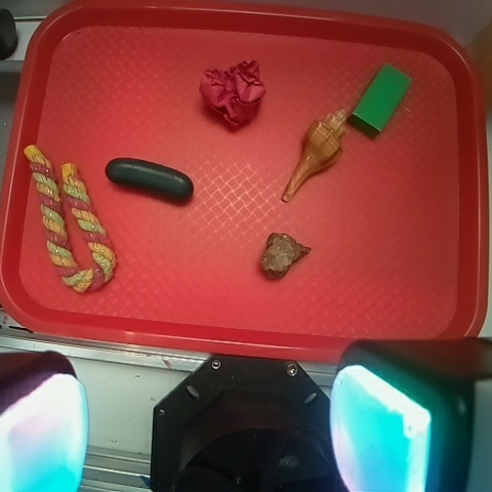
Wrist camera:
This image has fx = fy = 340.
If this photo were rotated 90 degrees counterclockwise, would the green block at (x=379, y=98) be below or above the plastic pickle? -> above
To pan the camera from the plastic pickle toward the tan seashell, which way should it turn, right or left? -> right
If the green block at (x=379, y=98) gets towed away from the middle of the image, which side goes last, left or right? -> left
